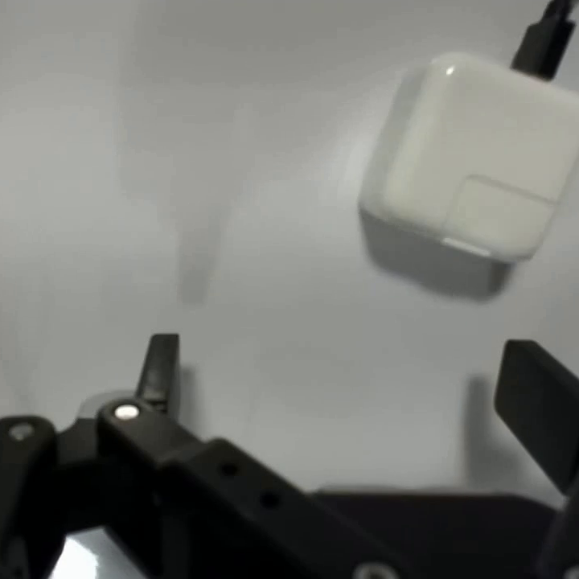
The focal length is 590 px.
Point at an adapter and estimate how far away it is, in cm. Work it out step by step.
Position in the image: (483, 157)
Opposite edges: (401, 88), (578, 156)
Span in pixels = √((578 − 401)² + (156 − 88)²) = 190 px
Physical span ≈ 4.8 cm
Depth = focal length × physical span ÷ span in pixels = 590 × 4.8 ÷ 190 = 14.9 cm
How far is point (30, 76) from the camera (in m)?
0.16
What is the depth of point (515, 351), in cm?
15.2
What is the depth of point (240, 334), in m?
0.18
